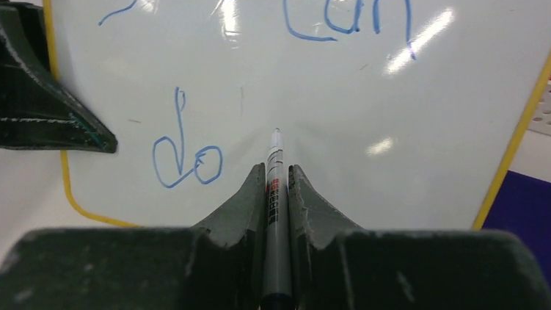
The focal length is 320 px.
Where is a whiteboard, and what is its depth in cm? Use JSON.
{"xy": [375, 54], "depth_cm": 21.7}
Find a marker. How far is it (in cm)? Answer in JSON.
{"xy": [275, 181], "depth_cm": 13.0}
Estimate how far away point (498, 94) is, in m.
0.211
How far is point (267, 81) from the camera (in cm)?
23.6
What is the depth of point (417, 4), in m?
0.198
